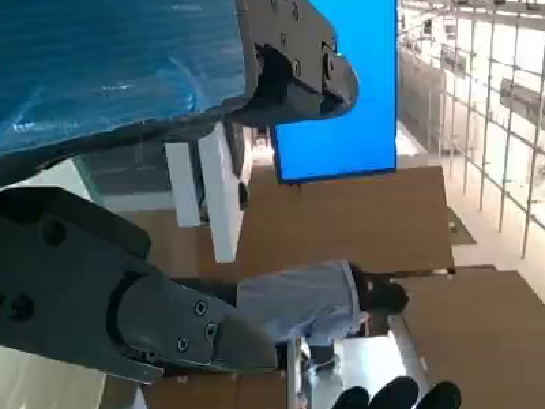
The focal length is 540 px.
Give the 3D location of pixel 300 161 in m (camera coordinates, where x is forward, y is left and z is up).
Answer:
(1.609, -0.083, 0.126)

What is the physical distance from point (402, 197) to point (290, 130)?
220.8 cm

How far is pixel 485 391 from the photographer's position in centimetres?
270.6

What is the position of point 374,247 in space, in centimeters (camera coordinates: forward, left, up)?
(348.5, -65.9, -28.3)

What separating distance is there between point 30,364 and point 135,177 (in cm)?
140.5

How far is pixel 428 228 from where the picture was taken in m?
3.557

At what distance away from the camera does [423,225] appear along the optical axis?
355.3cm

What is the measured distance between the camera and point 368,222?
3559mm

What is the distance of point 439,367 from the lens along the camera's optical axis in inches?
113.14

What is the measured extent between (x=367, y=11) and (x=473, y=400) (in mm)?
2135

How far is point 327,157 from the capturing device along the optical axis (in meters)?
1.591

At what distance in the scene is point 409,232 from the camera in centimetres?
353.3

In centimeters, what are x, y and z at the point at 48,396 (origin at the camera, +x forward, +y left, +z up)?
(39.5, 17.1, -14.6)

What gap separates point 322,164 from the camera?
1.606m

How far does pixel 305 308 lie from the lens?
2.372 meters
